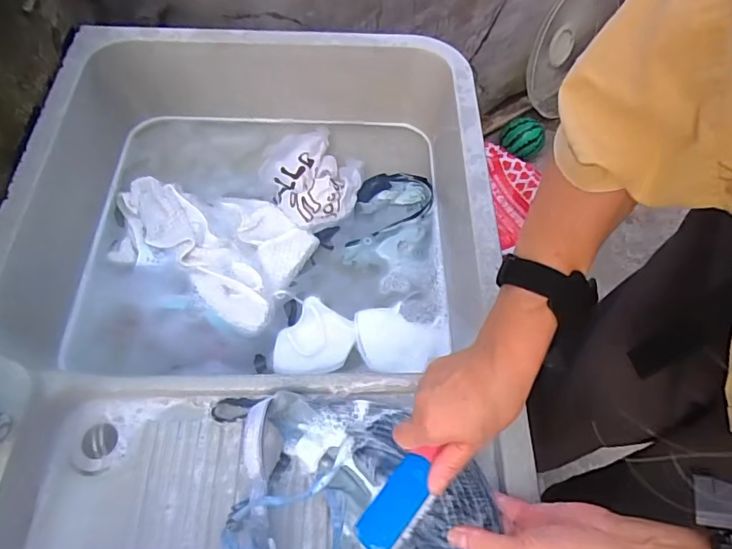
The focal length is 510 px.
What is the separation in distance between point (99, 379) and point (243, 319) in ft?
0.625

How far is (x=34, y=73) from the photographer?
2.151 ft

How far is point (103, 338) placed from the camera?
0.645 m

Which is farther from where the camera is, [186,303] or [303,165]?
[303,165]

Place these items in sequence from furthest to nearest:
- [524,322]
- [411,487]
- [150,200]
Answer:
[150,200], [411,487], [524,322]

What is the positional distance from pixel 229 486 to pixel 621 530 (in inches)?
13.10

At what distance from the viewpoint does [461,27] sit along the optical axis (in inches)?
58.75

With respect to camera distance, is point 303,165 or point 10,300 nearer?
point 10,300

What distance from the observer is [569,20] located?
1827mm

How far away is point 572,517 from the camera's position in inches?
14.66

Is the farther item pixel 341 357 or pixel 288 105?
pixel 288 105

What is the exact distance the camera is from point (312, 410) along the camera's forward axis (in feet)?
1.633

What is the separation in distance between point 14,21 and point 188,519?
0.613 metres

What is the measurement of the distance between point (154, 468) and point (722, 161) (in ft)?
1.724

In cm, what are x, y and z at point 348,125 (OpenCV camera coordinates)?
(-3.1, -25.7, 87.6)

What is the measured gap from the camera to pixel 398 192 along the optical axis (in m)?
0.792

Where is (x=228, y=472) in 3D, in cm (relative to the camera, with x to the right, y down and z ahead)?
(-13.2, 19.0, 48.6)

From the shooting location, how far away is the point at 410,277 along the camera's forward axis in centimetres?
71.1

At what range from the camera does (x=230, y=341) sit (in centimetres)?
64.9

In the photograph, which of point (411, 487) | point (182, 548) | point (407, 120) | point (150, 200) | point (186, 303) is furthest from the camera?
point (407, 120)

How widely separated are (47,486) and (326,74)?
636 mm

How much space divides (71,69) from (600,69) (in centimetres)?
70.3

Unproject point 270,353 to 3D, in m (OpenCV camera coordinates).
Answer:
(-0.123, 0.102, 0.652)
